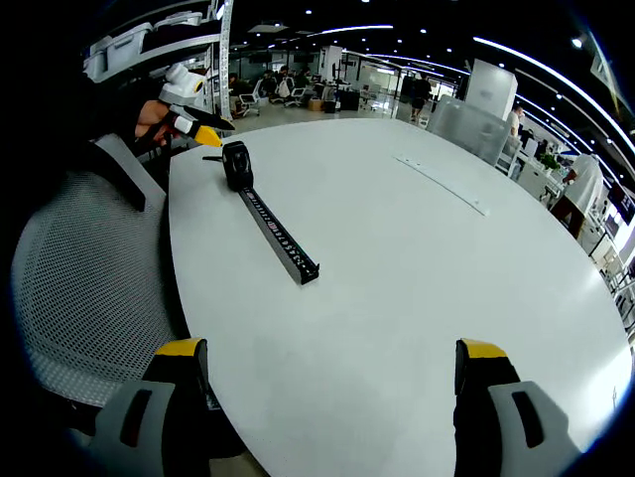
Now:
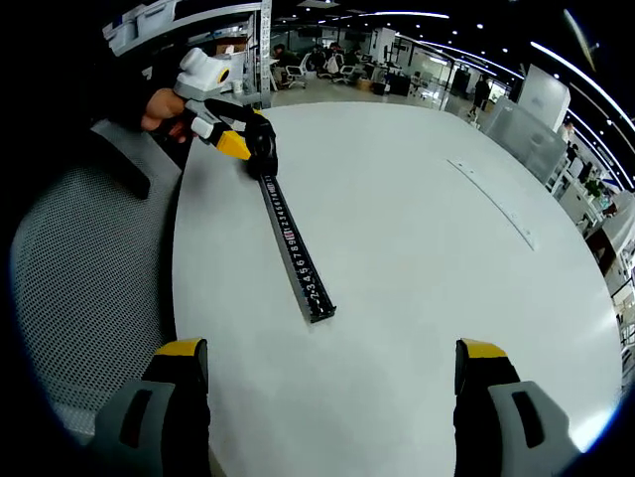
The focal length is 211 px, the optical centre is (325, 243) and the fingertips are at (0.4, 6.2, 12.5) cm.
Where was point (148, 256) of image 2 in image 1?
[151, 260]
